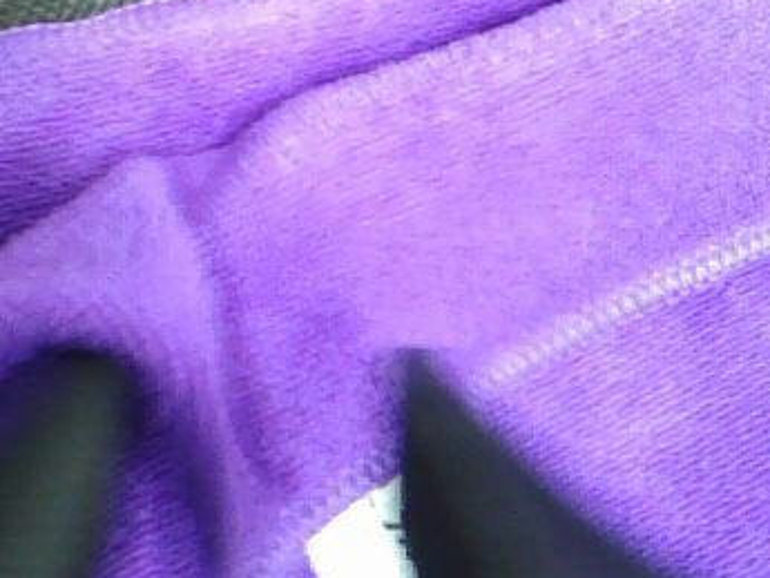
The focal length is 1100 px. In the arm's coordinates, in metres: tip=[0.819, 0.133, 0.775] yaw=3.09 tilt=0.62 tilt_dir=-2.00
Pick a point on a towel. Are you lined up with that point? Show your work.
Towel: at (614, 146)
Where the gripper would land if it went straight down: (162, 413)
Error right in the image ≈ 0.081 m
Error up in the image ≈ 0.046 m
Image right, in the arm's axes = (cos(yaw), sin(yaw)) = (cos(3.09), sin(3.09)) = (-0.999, 0.052)
Image up, in the arm's axes = (-sin(yaw), cos(yaw)) = (-0.052, -0.999)
Move = error right · image right + error up · image up = 0.081 · (-0.999, 0.052) + 0.046 · (-0.052, -0.999) = (-0.083, -0.042) m
New position = tip + move = (0.819, 0.133) + (-0.083, -0.042) = (0.736, 0.091) m
Length of the move = √((-0.083)² + (-0.042)²) = 0.093 m
Lined up (within 0.02 m)? 0.093 ≥ 0.02, so no
